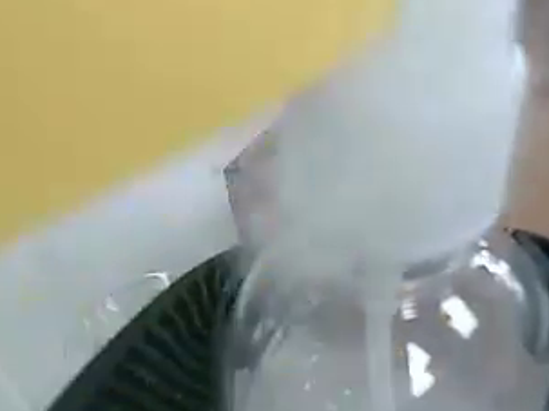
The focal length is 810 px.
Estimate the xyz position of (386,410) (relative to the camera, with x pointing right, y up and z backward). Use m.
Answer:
(0.013, -0.023, -0.095)

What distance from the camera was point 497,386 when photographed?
0.094 meters

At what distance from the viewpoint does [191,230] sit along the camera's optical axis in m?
0.311

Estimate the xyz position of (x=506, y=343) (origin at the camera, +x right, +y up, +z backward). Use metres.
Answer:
(0.027, -0.016, -0.094)

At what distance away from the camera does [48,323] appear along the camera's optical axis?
29.1 cm

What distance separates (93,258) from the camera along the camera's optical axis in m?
0.310

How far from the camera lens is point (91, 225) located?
0.320m

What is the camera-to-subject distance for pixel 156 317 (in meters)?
0.105

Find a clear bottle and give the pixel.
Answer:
(395, 381)

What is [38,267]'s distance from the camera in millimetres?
310

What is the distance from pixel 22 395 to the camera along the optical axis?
0.272 metres
